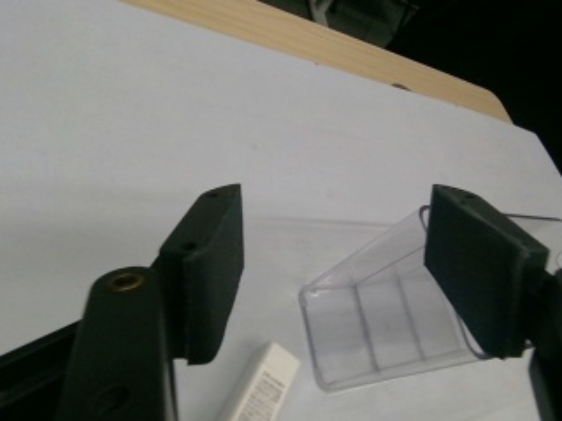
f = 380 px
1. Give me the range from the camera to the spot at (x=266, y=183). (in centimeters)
25.4 centimeters
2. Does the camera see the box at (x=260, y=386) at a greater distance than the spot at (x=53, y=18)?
no
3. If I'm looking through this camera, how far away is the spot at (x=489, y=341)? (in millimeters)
85 millimeters
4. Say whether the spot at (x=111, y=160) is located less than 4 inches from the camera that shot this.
no
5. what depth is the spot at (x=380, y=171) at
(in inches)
12.3 inches
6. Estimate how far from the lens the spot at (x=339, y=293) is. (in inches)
9.3 inches
